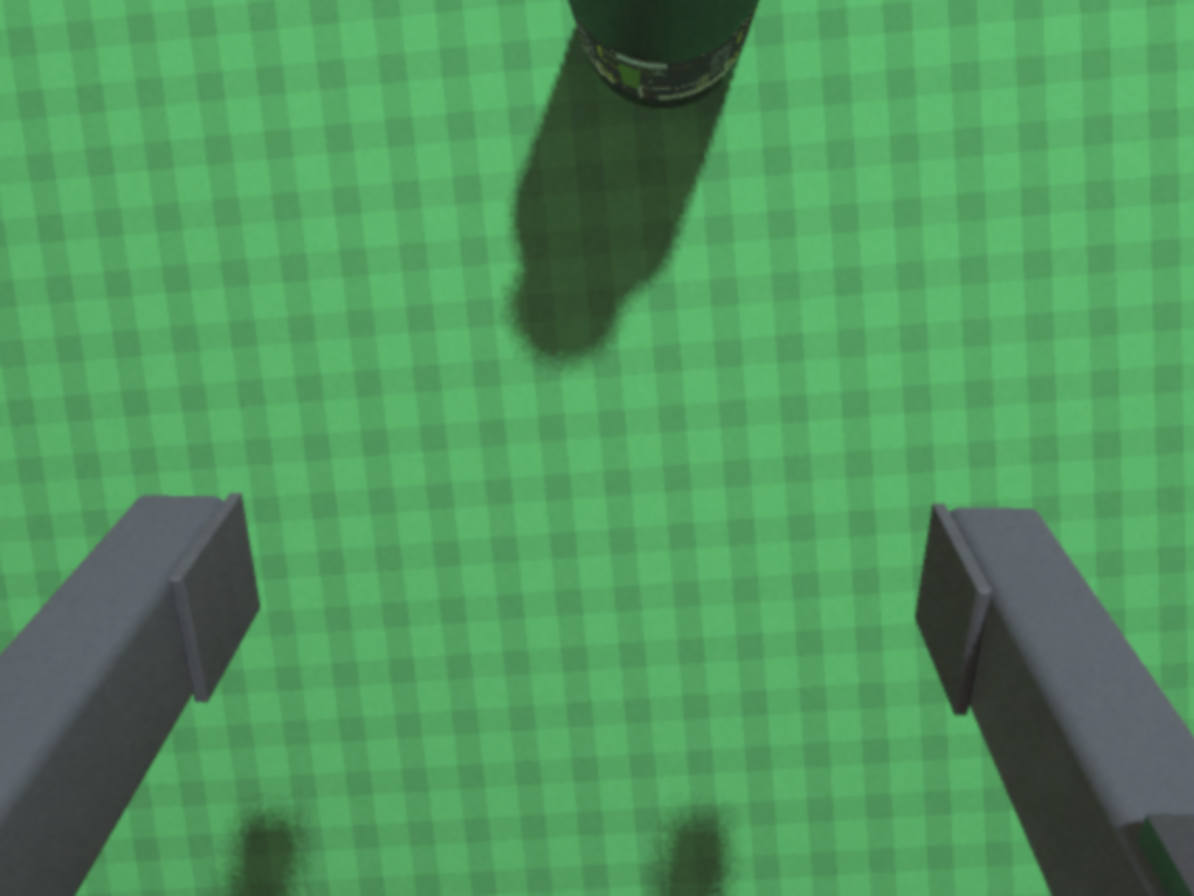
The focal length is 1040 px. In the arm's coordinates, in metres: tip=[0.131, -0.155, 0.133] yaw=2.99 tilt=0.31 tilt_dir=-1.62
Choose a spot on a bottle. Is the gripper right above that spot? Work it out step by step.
Bottle: pixel (663, 1)
Going straight down, the gripper lands at: (623, 426)
Gap right in the picture ≈ 0.010 m
Gap up in the picture ≈ 0.097 m
Picture right, in the arm's axes = (cos(yaw), sin(yaw)) = (cos(2.99), sin(2.99)) = (-0.989, 0.151)
Picture up, in the arm's axes = (-sin(yaw), cos(yaw)) = (-0.151, -0.989)
Move = gap right * picture right + gap up * picture up = 0.010 * (-0.989, 0.151) + 0.097 * (-0.151, -0.989) = (-0.025, -0.094) m
Goal = tip + move = (0.131, -0.155) + (-0.025, -0.094) = (0.106, -0.249) m
Distance to move = sqrt((-0.025)^2 + (-0.094)^2) = 0.097 m
Lined up (within 0.02 m)? 0.097 >= 0.02, so no
